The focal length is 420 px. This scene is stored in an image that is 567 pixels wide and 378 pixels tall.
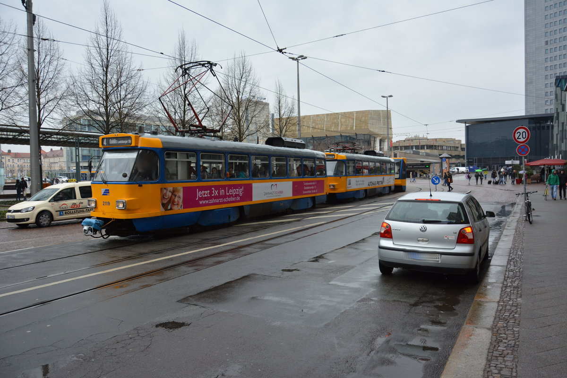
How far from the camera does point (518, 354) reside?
412 cm

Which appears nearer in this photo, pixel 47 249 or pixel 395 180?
pixel 47 249

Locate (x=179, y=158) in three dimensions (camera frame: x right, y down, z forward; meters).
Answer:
(-3.08, -0.91, 12.49)

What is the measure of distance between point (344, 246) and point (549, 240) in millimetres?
5047

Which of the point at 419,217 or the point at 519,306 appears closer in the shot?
the point at 519,306

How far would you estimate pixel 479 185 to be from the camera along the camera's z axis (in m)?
42.5

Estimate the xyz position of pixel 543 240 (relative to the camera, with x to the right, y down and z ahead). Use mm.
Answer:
(6504, 1284, 10523)

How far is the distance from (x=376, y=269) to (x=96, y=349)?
17.1 ft

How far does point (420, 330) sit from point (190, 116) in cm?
2621

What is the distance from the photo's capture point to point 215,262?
8.80 m

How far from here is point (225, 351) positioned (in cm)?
436

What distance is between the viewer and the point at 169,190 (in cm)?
1206

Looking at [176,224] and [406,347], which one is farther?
[176,224]

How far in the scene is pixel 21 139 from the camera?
33656 millimetres

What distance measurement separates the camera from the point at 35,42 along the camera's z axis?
22.4 meters

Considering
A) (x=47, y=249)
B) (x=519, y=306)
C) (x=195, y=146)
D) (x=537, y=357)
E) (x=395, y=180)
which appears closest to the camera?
(x=537, y=357)

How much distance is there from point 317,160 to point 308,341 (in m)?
17.1

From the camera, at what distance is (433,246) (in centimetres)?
676

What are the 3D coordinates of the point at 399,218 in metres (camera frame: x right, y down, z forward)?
(2.01, 0.51, 7.31)

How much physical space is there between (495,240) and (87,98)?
70.4 feet

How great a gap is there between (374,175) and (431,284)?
23917 millimetres

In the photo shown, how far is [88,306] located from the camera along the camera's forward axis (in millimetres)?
5969

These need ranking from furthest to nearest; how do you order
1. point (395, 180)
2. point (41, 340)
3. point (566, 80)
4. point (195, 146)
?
point (566, 80) → point (395, 180) → point (195, 146) → point (41, 340)
